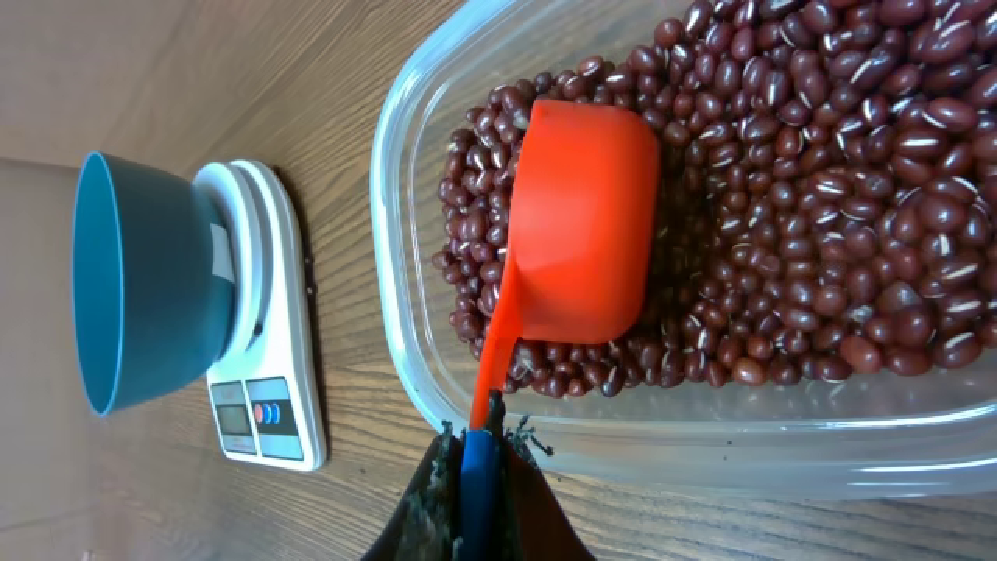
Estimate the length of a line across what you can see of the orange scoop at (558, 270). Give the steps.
Physical size ≈ 3.2 cm
Edge pixels: (505, 261), (643, 287)
Size in the image = √((643 - 505)² + (287 - 261)²) = 140 px
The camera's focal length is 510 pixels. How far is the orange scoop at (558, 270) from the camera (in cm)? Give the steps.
Depth = focal length · physical size / size in the image = 510 · 3.2 / 140 = 11.7 cm
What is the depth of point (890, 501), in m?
0.130
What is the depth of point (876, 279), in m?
0.102
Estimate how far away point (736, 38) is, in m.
0.117
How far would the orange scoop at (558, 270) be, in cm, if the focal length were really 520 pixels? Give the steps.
Depth = focal length · physical size / size in the image = 520 · 3.2 / 140 = 11.9 cm
